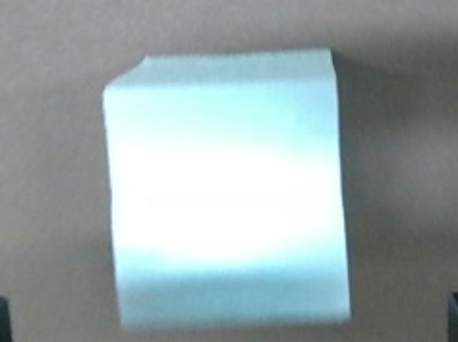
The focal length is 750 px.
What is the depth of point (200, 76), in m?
0.188
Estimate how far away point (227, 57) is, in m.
0.233
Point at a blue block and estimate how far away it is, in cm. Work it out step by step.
Pixel: (230, 194)
Endpoints: (110, 198), (343, 184)
Size in pixels = sqrt((343 - 110)^2 + (198 - 184)^2) = 233 px
True size ≈ 5.5 cm
Distance from the camera = focal length * true size / size in pixels = 750 * 5.5 / 233 = 17.7 cm
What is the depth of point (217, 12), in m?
0.234
